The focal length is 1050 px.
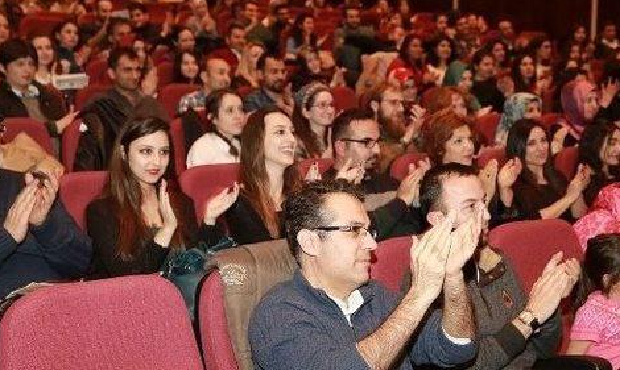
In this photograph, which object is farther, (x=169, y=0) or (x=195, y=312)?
(x=169, y=0)

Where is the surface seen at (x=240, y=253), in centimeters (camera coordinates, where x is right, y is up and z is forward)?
(-18, -18, 281)

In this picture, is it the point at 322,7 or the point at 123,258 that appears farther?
the point at 322,7

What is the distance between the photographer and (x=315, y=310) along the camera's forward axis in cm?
251

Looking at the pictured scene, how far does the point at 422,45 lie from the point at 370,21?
7.93ft

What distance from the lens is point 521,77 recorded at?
844 centimetres

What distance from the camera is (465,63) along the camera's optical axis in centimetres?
876

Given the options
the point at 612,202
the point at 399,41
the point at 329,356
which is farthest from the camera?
the point at 399,41

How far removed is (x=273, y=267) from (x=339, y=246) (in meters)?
0.33

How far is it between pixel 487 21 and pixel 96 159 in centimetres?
1019

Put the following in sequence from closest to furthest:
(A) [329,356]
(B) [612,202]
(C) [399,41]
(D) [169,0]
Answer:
(A) [329,356] → (B) [612,202] → (C) [399,41] → (D) [169,0]

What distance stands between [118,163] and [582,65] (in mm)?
7329

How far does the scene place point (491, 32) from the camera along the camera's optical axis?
13.0m

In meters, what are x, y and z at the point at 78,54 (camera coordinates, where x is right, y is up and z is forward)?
(-1.92, 1.08, 8.72)

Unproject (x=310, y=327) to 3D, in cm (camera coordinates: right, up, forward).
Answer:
(0, -33, 244)

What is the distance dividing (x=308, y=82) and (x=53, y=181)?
10.8 ft

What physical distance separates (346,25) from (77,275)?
24.9ft

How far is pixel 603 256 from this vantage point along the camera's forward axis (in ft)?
11.0

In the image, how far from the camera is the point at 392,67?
8243 millimetres

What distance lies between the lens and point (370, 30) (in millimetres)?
10545

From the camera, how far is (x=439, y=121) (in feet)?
15.3

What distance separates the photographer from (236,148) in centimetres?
509

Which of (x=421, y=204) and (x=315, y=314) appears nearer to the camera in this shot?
(x=315, y=314)
